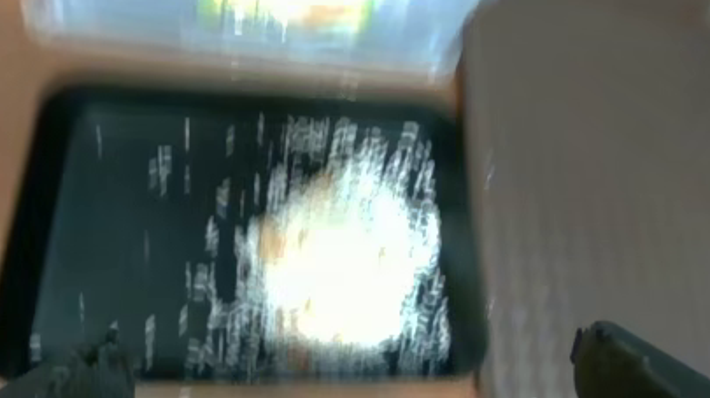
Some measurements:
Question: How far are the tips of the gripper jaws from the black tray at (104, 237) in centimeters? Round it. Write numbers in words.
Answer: Thirty centimetres.

